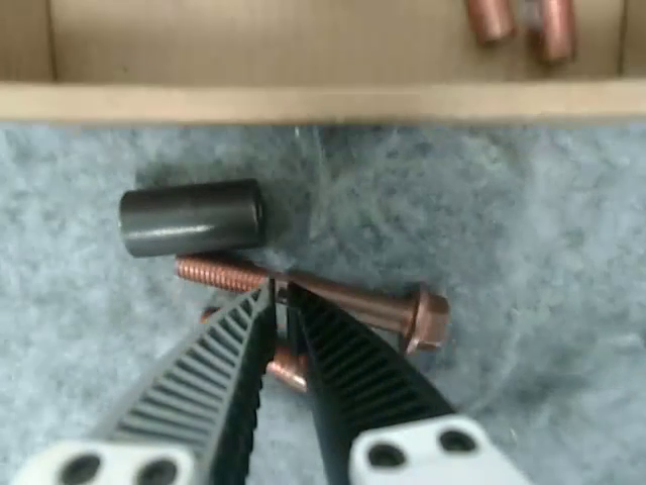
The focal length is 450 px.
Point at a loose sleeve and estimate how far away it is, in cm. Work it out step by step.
Pixel: (191, 216)
Endpoints: (119, 226), (265, 211)
Size in the image = sqrt((265 - 119)**2 + (226 - 211)**2) = 147 px
Real size ~ 4.0 cm
Depth = focal length * real size / size in the image = 450 * 4.0 / 147 = 12.2 cm
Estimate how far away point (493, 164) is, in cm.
12.9
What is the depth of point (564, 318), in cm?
13.5
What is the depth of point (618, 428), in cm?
13.6
